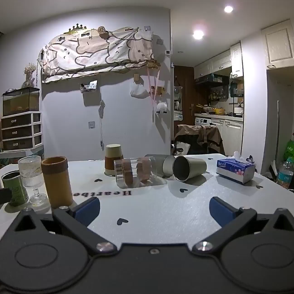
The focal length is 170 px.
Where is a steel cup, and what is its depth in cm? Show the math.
Position in the image: (189, 168)
Edges: (172, 167), (205, 172)
Size in the image = √((205 − 172)² + (172 − 167)²) = 33 px
True size ≈ 11.6 cm
Depth = focal length × true size / size in the image = 170 × 11.6 / 33 = 59.8 cm
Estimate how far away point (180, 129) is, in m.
1.406
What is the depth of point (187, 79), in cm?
333.3
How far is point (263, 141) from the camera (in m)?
1.576
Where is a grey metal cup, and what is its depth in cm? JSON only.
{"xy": [165, 165], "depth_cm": 56.4}
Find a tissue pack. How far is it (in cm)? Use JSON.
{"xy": [235, 169], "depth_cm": 51.0}
